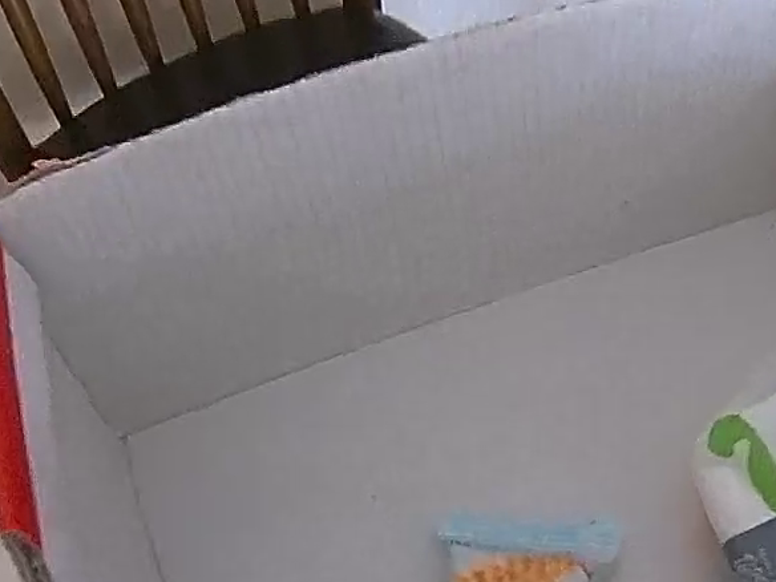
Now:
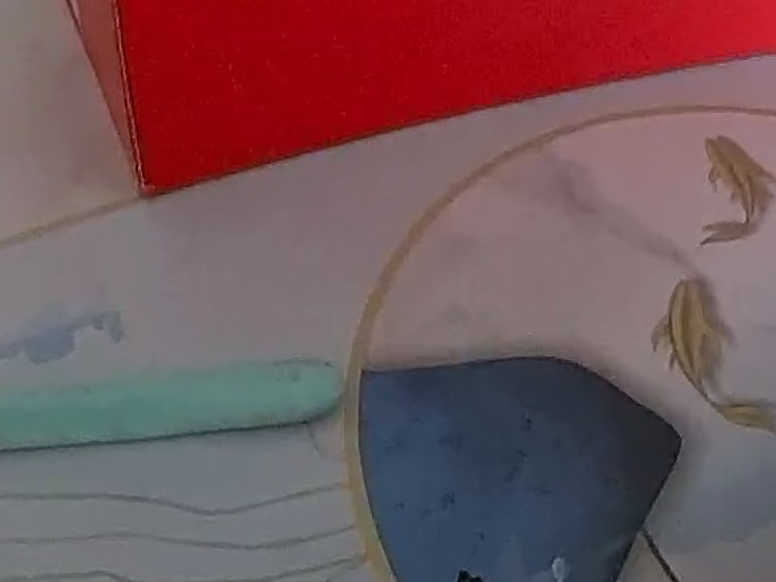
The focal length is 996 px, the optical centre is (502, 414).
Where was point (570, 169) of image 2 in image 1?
out of view
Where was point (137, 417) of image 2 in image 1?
out of view
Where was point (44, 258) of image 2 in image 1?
out of view
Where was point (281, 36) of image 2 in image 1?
out of view
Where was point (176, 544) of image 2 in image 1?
out of view
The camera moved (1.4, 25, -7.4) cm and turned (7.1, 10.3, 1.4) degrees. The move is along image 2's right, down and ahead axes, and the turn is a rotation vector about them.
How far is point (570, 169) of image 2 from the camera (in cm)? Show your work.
Match in image 1: out of view, so can't triangulate
Estimated depth ≈ 27.5 cm
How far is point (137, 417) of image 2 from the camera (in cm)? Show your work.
Match in image 1: out of view, so can't triangulate
Estimated depth ≈ 20.5 cm
